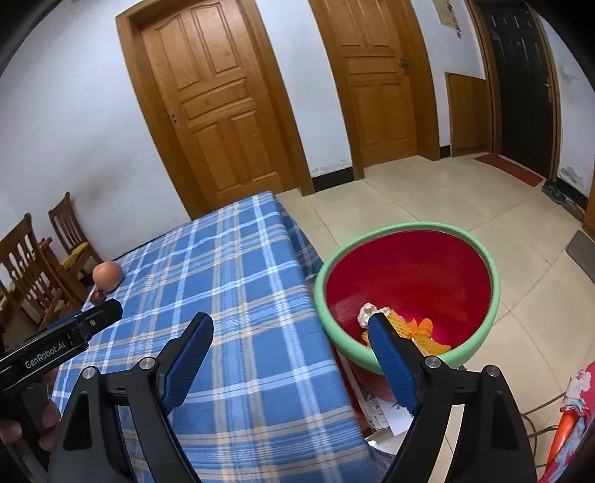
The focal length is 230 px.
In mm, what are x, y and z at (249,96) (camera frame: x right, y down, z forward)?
(-318, -1168, 1392)

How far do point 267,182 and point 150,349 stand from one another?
1.741 meters

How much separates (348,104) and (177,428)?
1.817 m

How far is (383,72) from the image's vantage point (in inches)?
54.71

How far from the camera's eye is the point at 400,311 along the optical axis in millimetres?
428

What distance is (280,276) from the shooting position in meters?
0.288

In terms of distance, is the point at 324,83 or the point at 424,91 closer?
the point at 324,83

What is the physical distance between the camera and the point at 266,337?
0.226m

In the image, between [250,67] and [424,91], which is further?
[424,91]

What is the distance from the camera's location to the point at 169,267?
386mm

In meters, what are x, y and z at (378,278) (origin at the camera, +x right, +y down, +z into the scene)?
(0.153, 0.043, 0.388)

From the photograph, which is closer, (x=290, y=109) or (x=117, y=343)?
(x=117, y=343)

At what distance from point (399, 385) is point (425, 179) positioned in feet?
6.104

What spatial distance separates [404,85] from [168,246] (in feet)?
7.297

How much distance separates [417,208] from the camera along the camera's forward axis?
1253mm

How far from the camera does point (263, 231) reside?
38.4cm

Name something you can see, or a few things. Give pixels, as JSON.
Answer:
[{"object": "collected trash", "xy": [402, 327]}]

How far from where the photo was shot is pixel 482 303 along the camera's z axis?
21.5 cm
